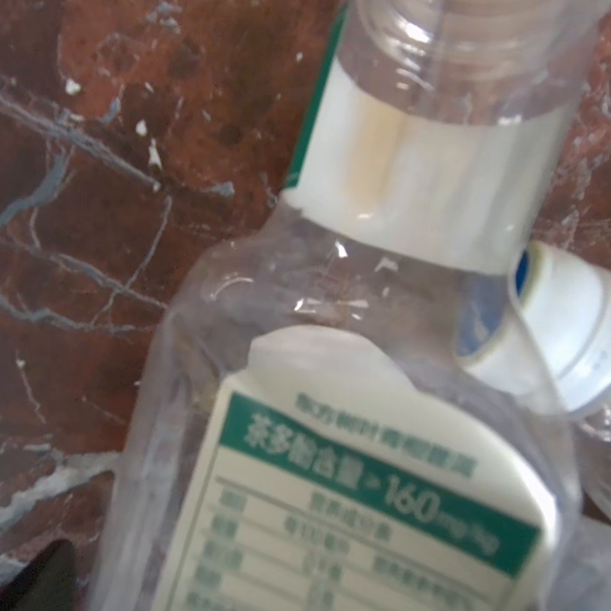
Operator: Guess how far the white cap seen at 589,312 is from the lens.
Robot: 7.8 cm
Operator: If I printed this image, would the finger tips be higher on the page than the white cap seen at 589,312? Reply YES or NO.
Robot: NO
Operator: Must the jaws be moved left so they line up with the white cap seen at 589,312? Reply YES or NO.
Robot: NO
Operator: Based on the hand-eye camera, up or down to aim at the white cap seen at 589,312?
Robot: up
